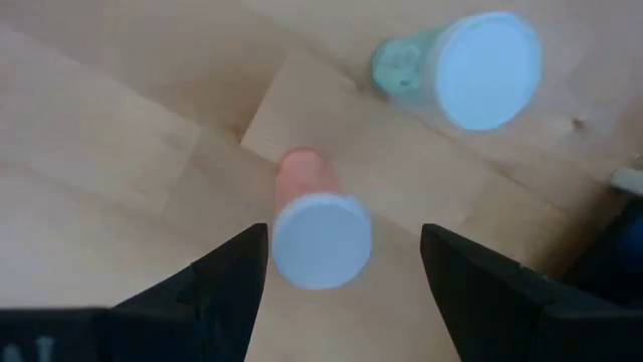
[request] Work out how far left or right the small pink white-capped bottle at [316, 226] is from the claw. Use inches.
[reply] left by 0.5 inches
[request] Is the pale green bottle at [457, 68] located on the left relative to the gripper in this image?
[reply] no
